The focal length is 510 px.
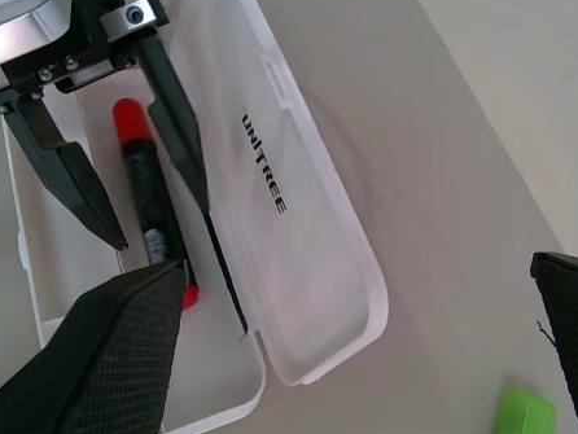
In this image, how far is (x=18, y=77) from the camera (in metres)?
0.19

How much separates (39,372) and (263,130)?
0.17 m

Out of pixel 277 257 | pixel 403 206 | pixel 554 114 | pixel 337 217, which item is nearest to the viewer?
pixel 337 217

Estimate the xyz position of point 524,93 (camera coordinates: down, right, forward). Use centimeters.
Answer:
(-9.4, 18.0, 38.2)

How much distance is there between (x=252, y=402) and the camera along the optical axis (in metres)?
0.22

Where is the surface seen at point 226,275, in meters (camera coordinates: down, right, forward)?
(0.030, -0.031, 0.258)

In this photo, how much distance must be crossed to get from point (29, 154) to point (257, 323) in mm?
121

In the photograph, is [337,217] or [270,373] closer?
[337,217]

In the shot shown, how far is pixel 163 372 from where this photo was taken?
0.292 ft

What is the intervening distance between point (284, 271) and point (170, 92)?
89mm

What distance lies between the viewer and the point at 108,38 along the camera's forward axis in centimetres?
18.6

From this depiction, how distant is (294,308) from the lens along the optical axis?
0.717 feet

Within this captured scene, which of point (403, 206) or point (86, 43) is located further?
point (403, 206)

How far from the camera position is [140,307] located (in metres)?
0.08

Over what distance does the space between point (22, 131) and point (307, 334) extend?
0.450 feet

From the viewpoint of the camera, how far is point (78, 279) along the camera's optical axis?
0.25m

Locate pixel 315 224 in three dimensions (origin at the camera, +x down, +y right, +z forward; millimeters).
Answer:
(3, 10, 193)

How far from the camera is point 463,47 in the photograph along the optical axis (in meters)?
0.40

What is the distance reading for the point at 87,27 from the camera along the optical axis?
0.595 feet

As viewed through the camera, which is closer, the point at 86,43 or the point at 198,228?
the point at 86,43

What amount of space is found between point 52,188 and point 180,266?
5.35 inches

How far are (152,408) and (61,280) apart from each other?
18.6cm

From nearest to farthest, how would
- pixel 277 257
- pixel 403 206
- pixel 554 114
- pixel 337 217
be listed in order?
pixel 337 217 → pixel 277 257 → pixel 403 206 → pixel 554 114
